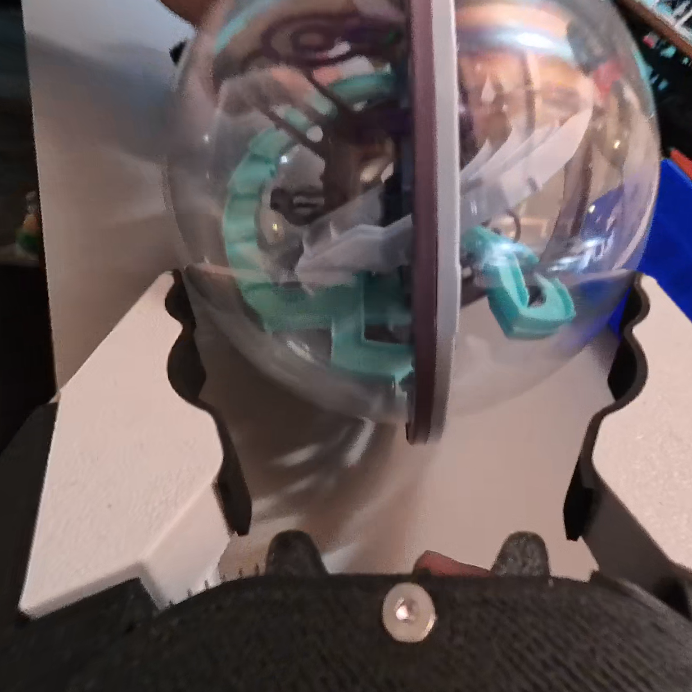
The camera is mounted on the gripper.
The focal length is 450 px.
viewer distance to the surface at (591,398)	256 millimeters
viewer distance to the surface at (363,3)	86 millimeters
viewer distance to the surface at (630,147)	92 millimeters
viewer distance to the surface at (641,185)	96 millimeters
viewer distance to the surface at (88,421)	85 millimeters
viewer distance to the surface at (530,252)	90 millimeters
